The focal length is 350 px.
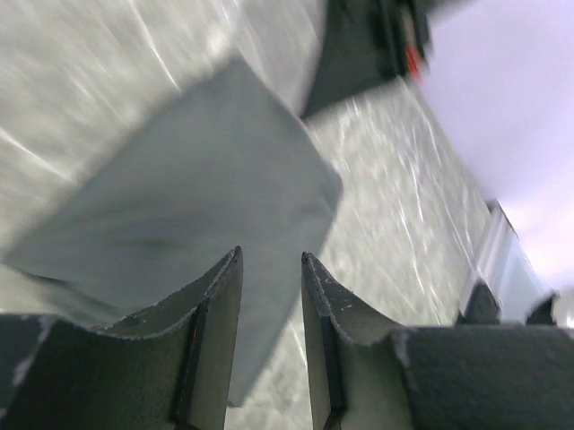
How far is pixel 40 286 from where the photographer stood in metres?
0.23

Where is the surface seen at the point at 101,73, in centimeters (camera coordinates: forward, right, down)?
(27.6, -14.6, -11.5)

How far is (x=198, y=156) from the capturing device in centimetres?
31.2

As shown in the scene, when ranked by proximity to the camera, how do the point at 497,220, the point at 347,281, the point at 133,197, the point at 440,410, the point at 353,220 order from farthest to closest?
the point at 497,220 > the point at 353,220 > the point at 347,281 > the point at 133,197 > the point at 440,410

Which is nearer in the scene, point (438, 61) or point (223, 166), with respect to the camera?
point (223, 166)

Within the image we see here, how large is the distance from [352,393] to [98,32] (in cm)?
33.0

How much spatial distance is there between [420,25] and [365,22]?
0.124ft

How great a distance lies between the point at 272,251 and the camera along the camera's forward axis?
1.111 feet

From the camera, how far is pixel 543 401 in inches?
1.15

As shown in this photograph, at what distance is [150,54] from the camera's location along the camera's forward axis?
0.999 ft

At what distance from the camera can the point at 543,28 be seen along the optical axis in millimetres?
470

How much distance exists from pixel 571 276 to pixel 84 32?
0.87m

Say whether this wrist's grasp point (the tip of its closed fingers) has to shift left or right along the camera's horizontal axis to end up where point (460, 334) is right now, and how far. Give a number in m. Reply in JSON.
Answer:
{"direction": "right", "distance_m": 0.022}

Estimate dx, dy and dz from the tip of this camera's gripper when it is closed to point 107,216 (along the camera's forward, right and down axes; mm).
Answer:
(108, -126, -18)

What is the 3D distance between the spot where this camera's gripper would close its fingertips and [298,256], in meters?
0.21

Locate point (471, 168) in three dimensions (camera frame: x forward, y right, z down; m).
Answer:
(0.648, 0.345, -0.090)

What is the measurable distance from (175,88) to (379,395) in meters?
0.32

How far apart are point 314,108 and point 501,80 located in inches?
16.52

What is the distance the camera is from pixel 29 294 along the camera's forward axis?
22.1 cm

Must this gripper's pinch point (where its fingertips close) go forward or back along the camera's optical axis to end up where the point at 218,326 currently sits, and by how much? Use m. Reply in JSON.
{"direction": "back", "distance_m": 0.045}

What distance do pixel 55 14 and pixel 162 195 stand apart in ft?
0.52

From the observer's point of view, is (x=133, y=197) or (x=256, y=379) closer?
(x=133, y=197)

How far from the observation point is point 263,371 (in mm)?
308

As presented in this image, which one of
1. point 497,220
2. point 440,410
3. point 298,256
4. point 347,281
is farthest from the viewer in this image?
point 497,220

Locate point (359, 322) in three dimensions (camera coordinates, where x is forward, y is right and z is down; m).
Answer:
(0.077, 0.016, 0.023)

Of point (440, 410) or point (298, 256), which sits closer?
point (440, 410)

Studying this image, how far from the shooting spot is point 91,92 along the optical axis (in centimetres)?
26.9
